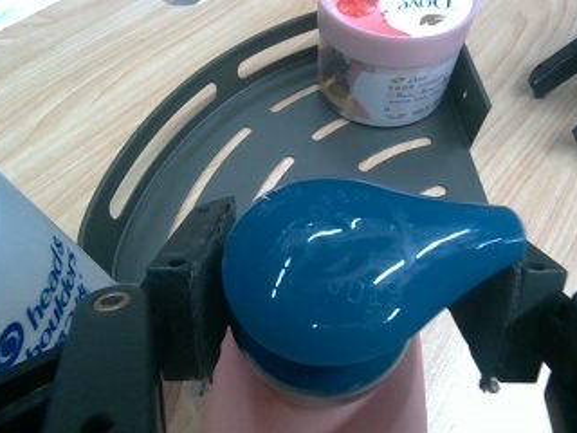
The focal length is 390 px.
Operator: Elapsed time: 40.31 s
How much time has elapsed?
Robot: 40.31 s
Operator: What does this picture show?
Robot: A gripper is around a pink bottle with a glossy blue pump top, with a dark slotted tray, a pink-lidded jar and a white bottle nearby on a wood-grain surface.
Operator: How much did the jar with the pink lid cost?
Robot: I can't tell its price from the photo.
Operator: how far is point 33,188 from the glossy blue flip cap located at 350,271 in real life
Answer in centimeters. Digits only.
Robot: 25.6
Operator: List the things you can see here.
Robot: Blue-topped pink bottle, white bottle, pink-lidded jar, dark slotted tray, black gripper
